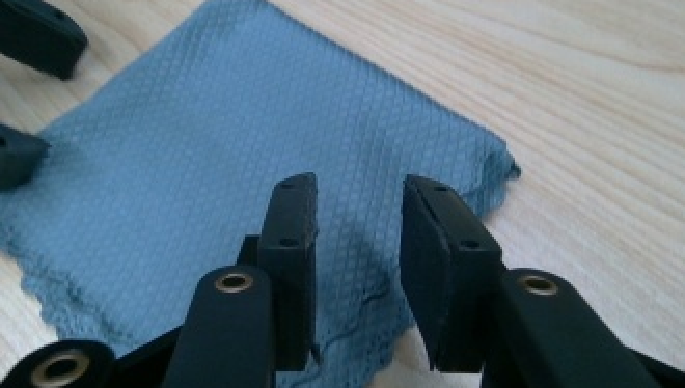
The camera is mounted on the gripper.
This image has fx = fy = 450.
Please determine how far apart the surface at x=335, y=3 and the surface at x=34, y=94 are. In meters, please. Number only.
Answer: 0.118
what is distance of the cloth at x=198, y=158 to the camera
In meters, please. Number only.
Answer: 0.137
The surface at x=335, y=3 is how far from the camera in meters? Number only.
Answer: 0.178
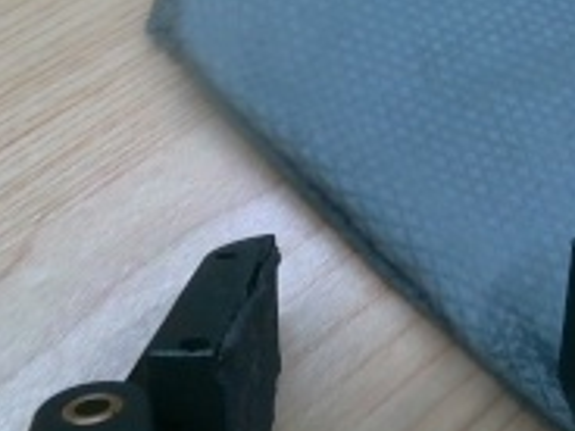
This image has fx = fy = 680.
Please determine how far apart the cloth at x=539, y=67 and the surface at x=195, y=138 are. In meters, please. Number only.
Answer: 0.069
what is distance of the cloth at x=539, y=67 to the camera
In meters, please. Number only.
Answer: 0.134
The surface at x=17, y=338 is how far from the camera in meters? Number only.
Answer: 0.112
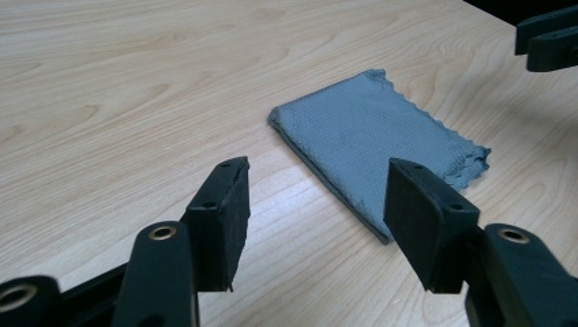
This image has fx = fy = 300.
Please determine how far apart the cloth at x=381, y=146 and the surface at x=151, y=85 are. In meters, please. Number only.
Answer: 0.177
what is distance of the surface at x=494, y=202 to the camera
In meters, please. Number only.
Answer: 0.201
The surface at x=141, y=158 is how far from the camera in meters? Number only.
Answer: 0.179
